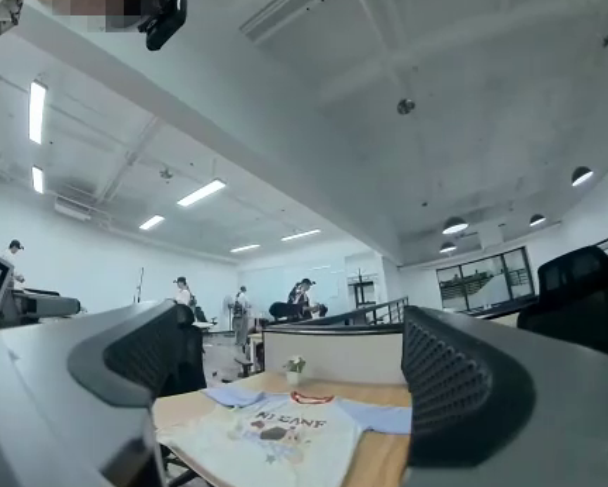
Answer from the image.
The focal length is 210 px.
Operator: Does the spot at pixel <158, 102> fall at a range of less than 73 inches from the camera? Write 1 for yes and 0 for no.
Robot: 1
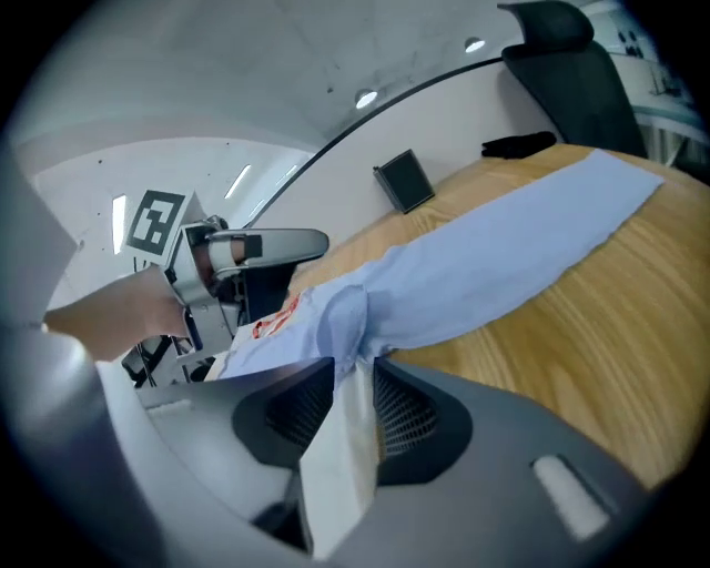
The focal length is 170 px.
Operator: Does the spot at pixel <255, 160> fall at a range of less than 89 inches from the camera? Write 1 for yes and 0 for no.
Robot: 0
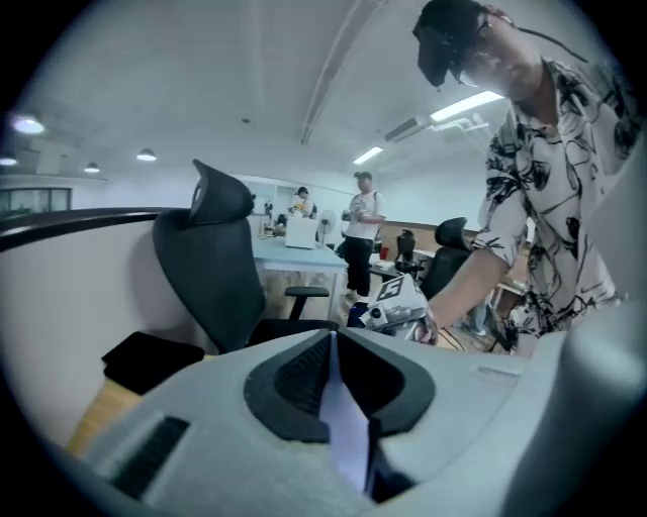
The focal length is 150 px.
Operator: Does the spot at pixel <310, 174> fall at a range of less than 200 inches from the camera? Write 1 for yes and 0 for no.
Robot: 1
